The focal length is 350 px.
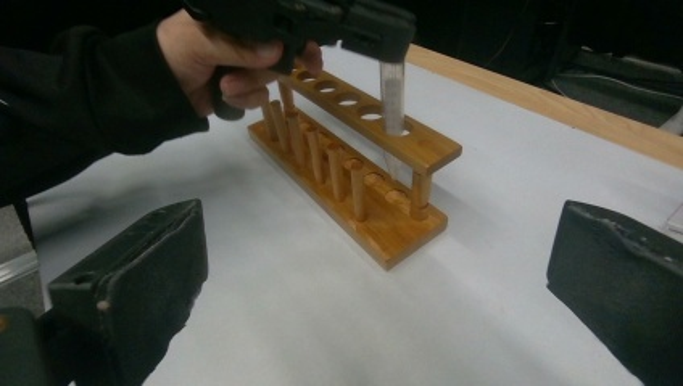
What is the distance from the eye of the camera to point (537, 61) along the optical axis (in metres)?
1.527

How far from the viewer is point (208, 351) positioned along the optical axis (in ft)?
0.762

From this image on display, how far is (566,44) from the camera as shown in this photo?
4.852 feet

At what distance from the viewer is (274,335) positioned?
237mm

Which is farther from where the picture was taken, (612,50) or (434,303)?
(612,50)

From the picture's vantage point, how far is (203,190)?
0.353 metres

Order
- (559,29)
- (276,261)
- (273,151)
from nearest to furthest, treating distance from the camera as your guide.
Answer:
(276,261) < (273,151) < (559,29)

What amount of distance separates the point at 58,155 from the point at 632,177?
476 millimetres

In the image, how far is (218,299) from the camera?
260 millimetres

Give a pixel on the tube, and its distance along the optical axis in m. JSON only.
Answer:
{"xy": [392, 97], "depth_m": 0.237}

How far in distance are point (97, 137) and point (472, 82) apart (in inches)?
18.57

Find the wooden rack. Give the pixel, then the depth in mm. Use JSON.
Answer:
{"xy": [355, 193], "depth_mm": 269}

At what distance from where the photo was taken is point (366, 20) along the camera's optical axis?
194 millimetres

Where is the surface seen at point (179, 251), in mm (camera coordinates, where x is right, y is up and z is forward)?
(-34, -13, 75)

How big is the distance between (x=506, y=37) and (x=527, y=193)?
1338mm

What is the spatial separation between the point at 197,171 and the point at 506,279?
31.4cm

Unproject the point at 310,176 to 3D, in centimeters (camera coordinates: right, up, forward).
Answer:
(-2.9, 1.6, 33.5)

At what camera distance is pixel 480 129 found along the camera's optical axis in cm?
39.4

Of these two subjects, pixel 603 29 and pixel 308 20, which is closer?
pixel 308 20
